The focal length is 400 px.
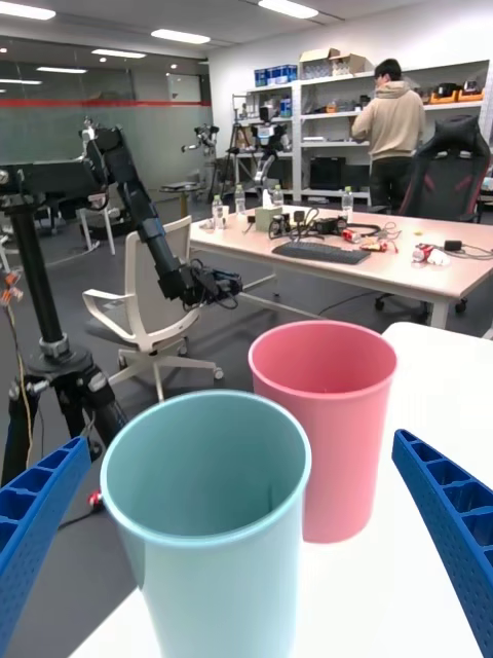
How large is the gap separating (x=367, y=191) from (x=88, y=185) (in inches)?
269.55

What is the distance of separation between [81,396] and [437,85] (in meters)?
6.784

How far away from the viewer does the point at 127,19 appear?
5486 mm

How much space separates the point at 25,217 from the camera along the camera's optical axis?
1.887ft

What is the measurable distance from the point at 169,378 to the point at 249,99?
662.5 cm

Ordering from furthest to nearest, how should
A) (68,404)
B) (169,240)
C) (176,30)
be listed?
(176,30), (169,240), (68,404)

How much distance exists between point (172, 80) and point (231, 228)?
622.5cm

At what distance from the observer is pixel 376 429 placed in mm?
419

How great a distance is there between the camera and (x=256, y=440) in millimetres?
389

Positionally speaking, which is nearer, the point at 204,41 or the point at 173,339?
the point at 173,339

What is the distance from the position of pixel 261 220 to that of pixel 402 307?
1365 mm

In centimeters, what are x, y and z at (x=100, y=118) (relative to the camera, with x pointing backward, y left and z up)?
(-662.0, 238.6, 351.1)

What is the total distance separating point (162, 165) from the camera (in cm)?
738.9

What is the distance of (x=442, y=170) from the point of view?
9.294ft

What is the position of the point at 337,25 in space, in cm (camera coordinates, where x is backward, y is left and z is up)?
(-608.2, -141.5, 465.6)

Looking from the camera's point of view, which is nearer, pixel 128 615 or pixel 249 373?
pixel 128 615

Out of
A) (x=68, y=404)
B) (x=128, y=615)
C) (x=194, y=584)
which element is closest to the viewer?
(x=194, y=584)

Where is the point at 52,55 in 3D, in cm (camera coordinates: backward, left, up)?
(-605.2, 290.0, 418.0)

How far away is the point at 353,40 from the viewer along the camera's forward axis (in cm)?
603.7

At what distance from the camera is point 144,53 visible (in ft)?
22.349

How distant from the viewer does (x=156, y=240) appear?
0.608 meters

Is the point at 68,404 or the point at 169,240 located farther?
the point at 169,240

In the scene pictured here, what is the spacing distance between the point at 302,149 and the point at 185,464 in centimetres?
758.8
